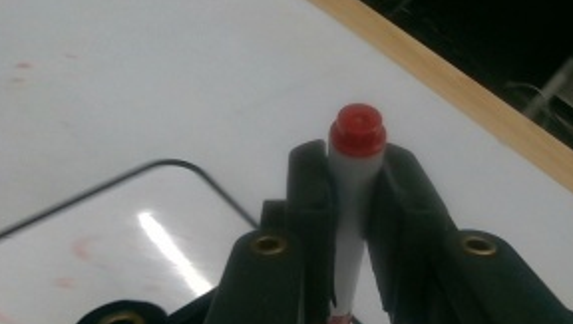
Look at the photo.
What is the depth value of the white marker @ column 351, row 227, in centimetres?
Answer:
I'd say 9.6 cm.
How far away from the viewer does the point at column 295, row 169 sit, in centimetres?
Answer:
Somewhere near 9.3 cm.
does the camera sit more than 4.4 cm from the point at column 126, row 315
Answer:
Yes.
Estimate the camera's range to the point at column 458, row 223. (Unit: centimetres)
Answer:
Depth: 23.7 cm.
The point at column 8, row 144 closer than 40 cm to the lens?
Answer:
Yes.
